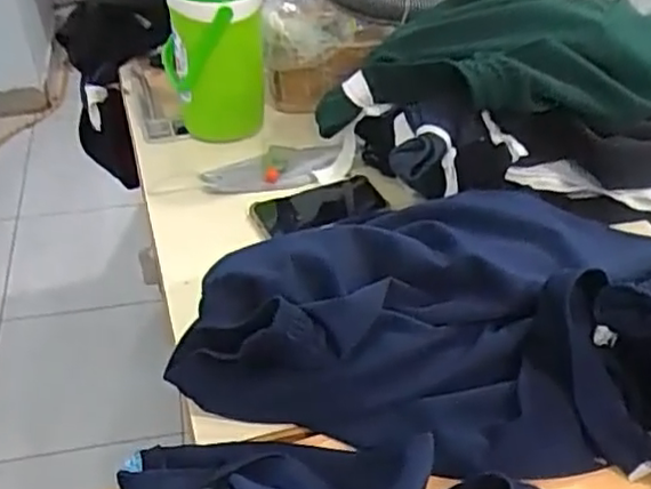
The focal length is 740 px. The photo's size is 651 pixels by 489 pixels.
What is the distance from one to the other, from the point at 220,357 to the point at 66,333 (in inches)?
48.80

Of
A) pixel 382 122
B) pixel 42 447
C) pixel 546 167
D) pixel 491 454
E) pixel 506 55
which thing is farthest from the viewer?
pixel 42 447

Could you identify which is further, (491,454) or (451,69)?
(451,69)

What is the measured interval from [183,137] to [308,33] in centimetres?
20.5

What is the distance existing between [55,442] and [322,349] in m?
1.089

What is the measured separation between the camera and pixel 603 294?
0.585 metres

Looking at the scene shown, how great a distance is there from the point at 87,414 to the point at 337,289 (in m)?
1.080

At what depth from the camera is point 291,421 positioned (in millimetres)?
592

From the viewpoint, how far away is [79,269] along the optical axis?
1889mm

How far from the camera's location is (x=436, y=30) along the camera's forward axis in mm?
793

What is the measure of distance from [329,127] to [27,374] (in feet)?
3.601

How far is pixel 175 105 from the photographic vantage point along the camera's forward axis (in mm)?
984

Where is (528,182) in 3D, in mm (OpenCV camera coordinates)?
(225, -69, 817)

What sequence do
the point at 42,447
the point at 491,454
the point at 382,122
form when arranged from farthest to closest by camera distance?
the point at 42,447 → the point at 382,122 → the point at 491,454

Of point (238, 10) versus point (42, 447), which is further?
point (42, 447)

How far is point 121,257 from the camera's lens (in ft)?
6.223

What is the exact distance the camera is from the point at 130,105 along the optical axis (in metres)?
1.020

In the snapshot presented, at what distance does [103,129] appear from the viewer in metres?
1.133

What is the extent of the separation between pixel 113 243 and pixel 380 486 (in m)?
1.587

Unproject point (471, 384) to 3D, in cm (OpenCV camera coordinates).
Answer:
(12.0, 11.6, 59.8)

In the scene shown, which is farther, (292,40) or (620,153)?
(292,40)

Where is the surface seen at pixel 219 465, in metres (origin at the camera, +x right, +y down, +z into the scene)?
(-0.080, 0.168, 0.554)

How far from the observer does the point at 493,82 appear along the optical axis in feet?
2.410
